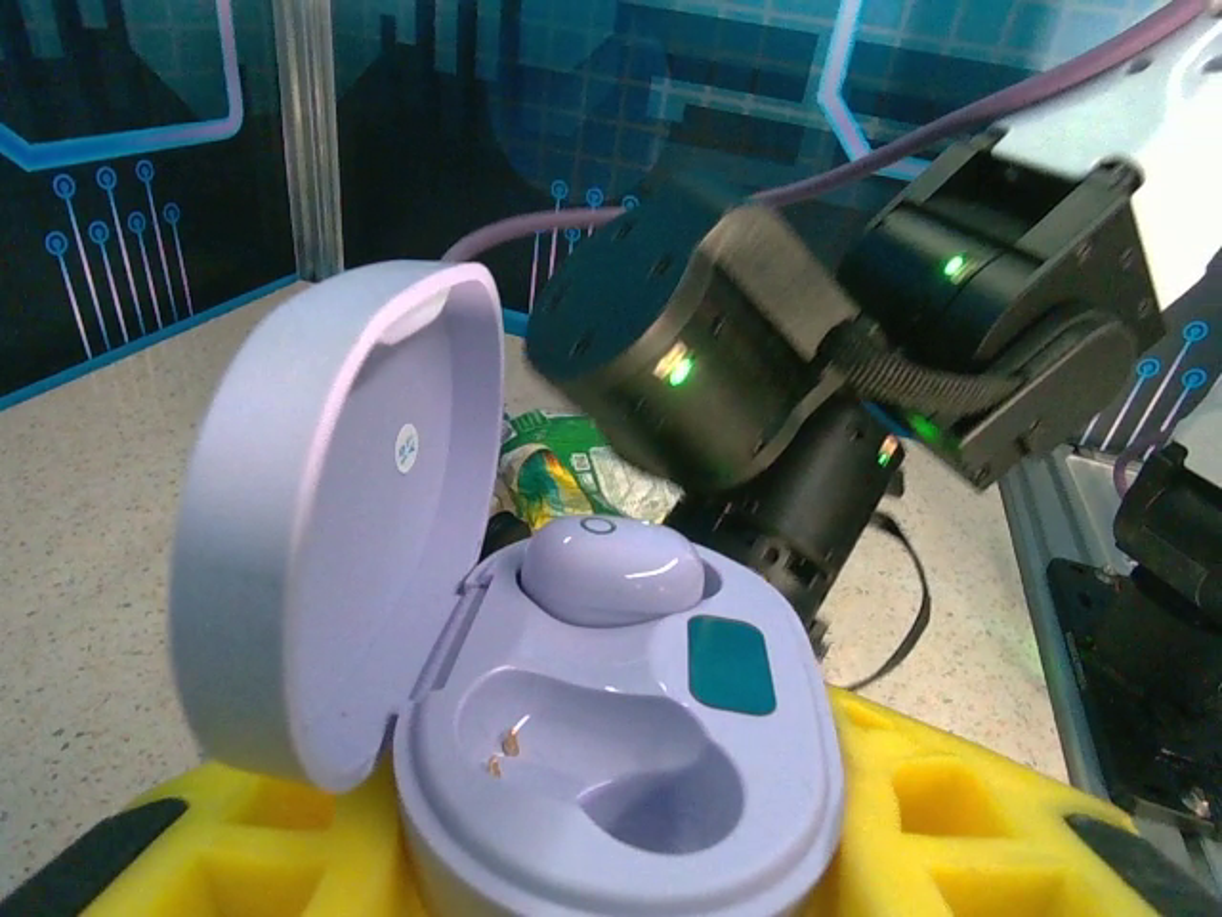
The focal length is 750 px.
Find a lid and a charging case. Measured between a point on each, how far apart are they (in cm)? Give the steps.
Lid: pixel (337, 491), depth ≈ 6.6 cm
Charging case: pixel (634, 768), depth ≈ 6.6 cm
Offset in the image plane ≈ 3.6 cm
Depth offset = 6.6 - 6.6 = 0.0 cm
Straight-line distance = √(offset in the image plane² + depth offset²) = √(3.6² + 0.0²) = 3.6 cm
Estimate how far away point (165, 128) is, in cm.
62.6
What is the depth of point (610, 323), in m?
0.176
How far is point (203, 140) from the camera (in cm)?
66.6
